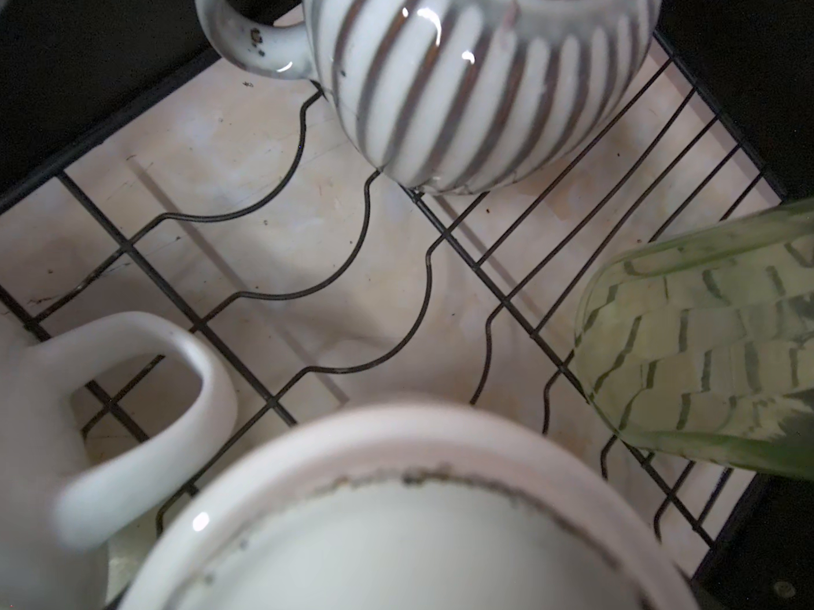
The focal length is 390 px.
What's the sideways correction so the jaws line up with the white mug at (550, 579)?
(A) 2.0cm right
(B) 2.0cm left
A

